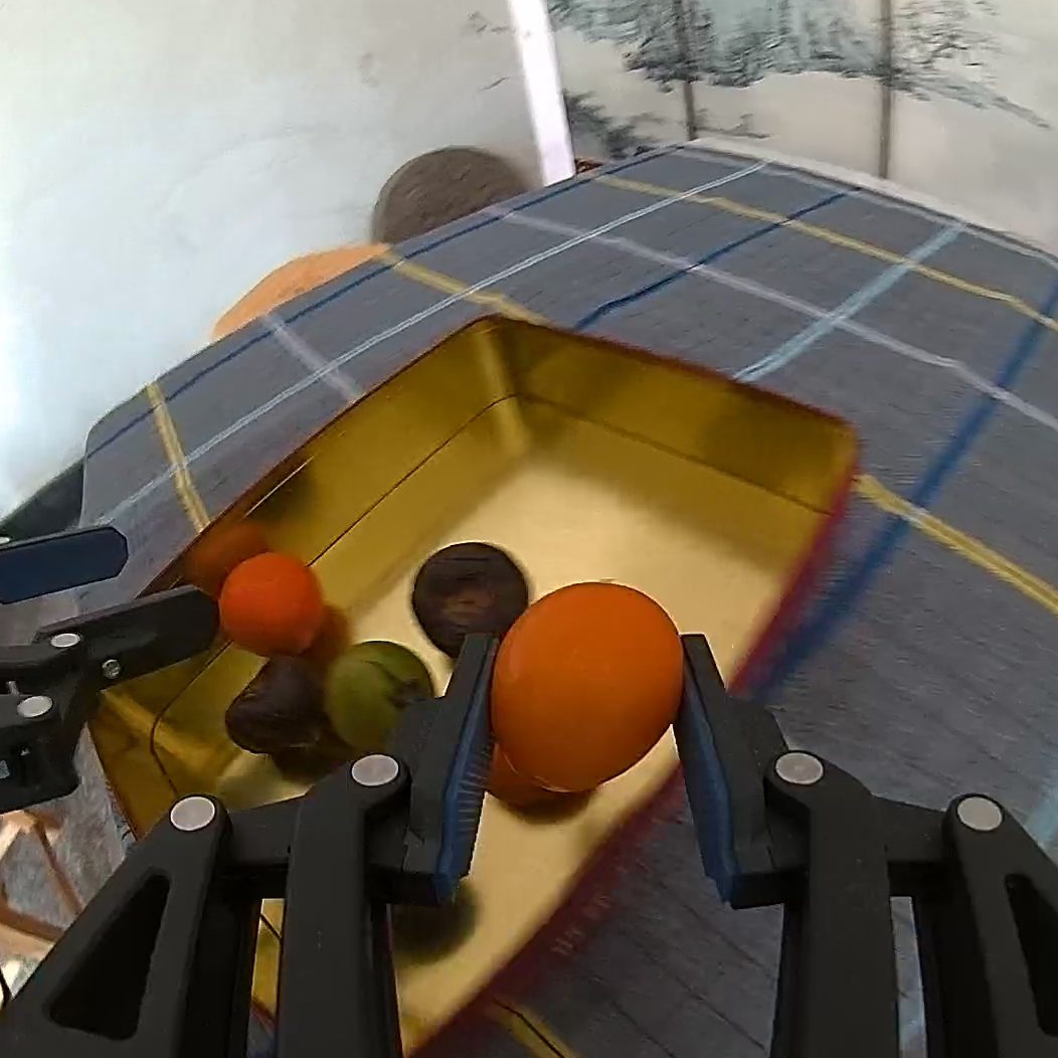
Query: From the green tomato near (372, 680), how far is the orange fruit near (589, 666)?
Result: That's roughly 9.4 centimetres.
